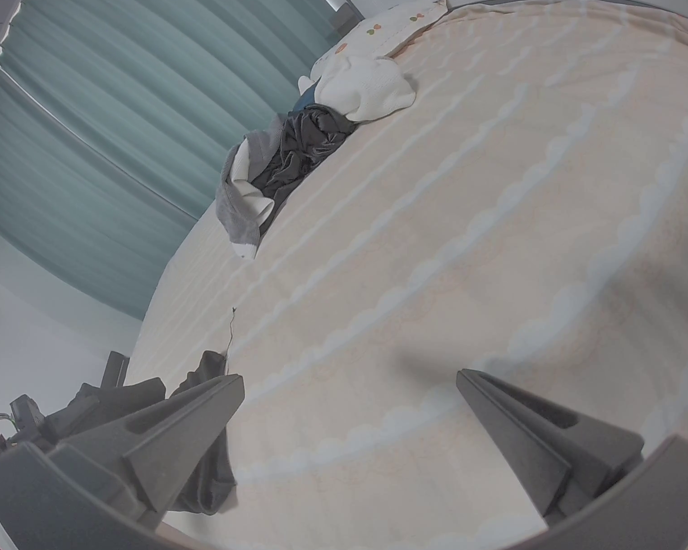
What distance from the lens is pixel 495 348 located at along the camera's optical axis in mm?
109

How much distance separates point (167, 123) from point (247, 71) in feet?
2.007

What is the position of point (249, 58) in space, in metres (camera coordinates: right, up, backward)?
(-0.558, 1.259, -0.982)

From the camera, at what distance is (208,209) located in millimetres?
1201

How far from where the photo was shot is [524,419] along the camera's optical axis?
52 mm

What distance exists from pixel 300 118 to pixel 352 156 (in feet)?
0.409

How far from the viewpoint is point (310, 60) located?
1079 mm

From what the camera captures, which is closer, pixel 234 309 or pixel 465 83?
pixel 465 83

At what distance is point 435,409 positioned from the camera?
11.6 cm

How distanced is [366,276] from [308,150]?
0.973ft

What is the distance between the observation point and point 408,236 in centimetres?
18.5

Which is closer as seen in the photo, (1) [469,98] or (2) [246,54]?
(1) [469,98]

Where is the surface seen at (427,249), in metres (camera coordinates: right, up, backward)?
(0.062, 0.018, -0.167)

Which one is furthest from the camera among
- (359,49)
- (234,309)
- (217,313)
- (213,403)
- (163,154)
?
(163,154)

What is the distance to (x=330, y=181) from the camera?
1.069 feet

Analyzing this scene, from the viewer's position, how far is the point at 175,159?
1.266m

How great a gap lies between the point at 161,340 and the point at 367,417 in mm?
746

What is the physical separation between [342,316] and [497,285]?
0.391ft

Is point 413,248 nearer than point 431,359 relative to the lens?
No

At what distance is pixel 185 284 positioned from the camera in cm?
67.1

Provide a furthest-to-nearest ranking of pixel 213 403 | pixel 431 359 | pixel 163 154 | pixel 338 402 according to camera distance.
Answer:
pixel 163 154
pixel 338 402
pixel 431 359
pixel 213 403

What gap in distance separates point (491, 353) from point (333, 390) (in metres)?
0.111

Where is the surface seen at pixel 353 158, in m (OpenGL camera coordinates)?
(0.014, 0.167, -0.314)
